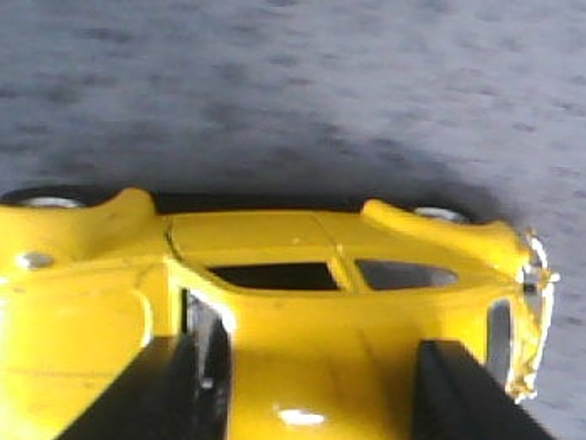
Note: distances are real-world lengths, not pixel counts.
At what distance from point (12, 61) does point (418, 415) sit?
0.255 feet

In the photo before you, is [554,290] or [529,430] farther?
[554,290]

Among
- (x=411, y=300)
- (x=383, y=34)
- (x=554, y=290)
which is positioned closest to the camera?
(x=411, y=300)

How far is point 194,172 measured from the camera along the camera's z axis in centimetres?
13.7

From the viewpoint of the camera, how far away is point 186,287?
4.43 inches

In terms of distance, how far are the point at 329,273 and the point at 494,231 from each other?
0.107 ft

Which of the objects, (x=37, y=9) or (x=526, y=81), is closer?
(x=37, y=9)

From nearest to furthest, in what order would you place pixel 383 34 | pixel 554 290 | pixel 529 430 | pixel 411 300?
pixel 529 430
pixel 411 300
pixel 383 34
pixel 554 290

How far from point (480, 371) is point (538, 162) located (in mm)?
66

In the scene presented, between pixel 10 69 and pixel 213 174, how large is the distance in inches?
1.38

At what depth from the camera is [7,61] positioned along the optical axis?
0.406 feet

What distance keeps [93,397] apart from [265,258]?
0.03 m

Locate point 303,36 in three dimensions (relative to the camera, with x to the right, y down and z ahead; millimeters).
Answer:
(2, -30, 136)

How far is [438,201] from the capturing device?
15.3 cm

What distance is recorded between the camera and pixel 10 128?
127mm

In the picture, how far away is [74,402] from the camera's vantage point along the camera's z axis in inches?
4.42

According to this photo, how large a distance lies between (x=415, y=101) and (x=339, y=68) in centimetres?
1.6

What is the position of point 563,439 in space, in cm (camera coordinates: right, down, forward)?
(5.8, 4.7, 17.9)

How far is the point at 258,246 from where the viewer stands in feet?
0.39

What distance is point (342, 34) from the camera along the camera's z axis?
13.8 cm

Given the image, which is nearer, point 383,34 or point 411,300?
point 411,300

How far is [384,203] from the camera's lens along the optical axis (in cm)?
13.9

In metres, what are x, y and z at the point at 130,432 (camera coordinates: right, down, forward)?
(-0.017, 0.022, 0.086)
